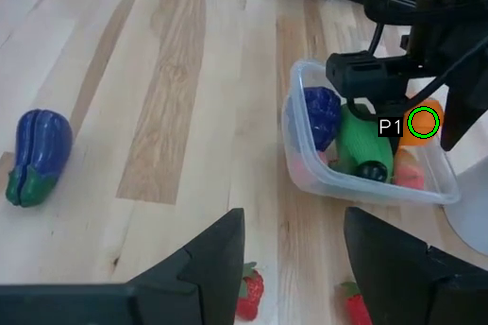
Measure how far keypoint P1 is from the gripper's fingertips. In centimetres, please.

22cm

